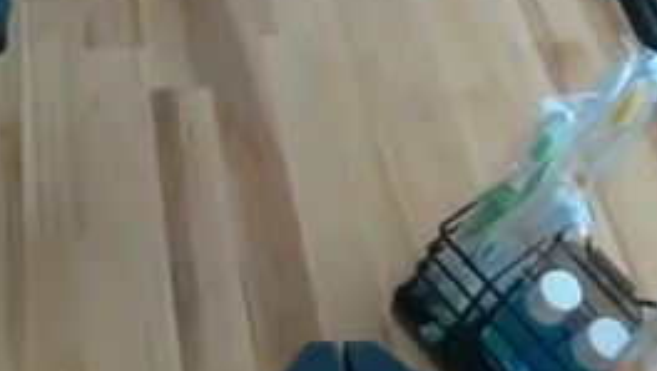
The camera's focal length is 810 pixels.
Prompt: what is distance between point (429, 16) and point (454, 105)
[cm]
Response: Somewhere around 9.0 centimeters.

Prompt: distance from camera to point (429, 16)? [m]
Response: 0.662 meters, roughly.

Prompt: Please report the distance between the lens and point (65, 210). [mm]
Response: The camera is 506 millimeters from point (65, 210).

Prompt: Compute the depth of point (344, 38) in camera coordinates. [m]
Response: About 0.632 meters from the camera.

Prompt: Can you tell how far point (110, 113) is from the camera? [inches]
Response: About 21.8 inches.

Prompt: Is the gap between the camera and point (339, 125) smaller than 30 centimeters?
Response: No.

